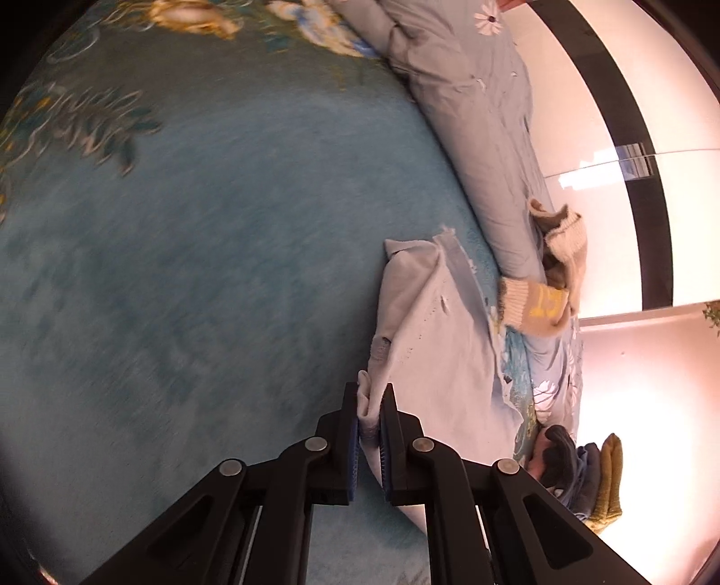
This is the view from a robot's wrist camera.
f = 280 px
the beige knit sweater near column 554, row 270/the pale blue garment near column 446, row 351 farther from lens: the beige knit sweater
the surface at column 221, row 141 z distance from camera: 0.136 m
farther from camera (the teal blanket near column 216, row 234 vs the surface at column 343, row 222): the surface at column 343, row 222
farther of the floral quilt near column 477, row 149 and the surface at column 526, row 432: the surface at column 526, row 432
